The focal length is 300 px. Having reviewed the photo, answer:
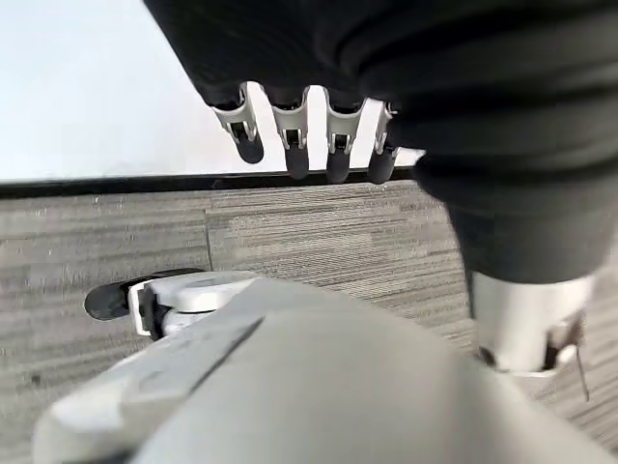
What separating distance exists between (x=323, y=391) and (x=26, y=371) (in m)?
0.58

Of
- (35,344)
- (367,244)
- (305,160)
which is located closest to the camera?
(305,160)

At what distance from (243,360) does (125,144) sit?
0.45 m

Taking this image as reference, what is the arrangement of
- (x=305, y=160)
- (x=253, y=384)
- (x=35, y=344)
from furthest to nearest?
(x=35, y=344) > (x=305, y=160) > (x=253, y=384)

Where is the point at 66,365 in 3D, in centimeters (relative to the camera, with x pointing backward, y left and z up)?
(-46.6, 38.3, -18.0)

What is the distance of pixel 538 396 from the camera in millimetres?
704

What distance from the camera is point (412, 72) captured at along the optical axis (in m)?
0.05

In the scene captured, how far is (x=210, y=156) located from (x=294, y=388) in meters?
0.47

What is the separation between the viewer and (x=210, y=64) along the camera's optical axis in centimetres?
7.0

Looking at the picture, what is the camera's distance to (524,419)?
60 millimetres

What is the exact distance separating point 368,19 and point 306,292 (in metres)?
0.12

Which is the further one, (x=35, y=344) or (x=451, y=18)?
(x=35, y=344)

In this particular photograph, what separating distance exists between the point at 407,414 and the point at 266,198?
551 mm

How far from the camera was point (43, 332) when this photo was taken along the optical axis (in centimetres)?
46.8

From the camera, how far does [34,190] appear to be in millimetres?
468

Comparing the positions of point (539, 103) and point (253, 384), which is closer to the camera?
point (539, 103)

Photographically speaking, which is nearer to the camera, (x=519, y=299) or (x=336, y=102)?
(x=519, y=299)

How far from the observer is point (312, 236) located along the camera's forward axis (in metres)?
0.61

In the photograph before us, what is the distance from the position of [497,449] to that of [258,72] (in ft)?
0.32

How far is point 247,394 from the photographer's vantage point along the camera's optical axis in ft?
0.32

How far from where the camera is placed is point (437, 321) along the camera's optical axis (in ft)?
2.16

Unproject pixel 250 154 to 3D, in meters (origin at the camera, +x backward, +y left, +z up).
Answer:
(-0.162, 0.035, 0.051)

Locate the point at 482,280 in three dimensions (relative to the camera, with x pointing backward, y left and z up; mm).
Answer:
(-61, -33, -6)
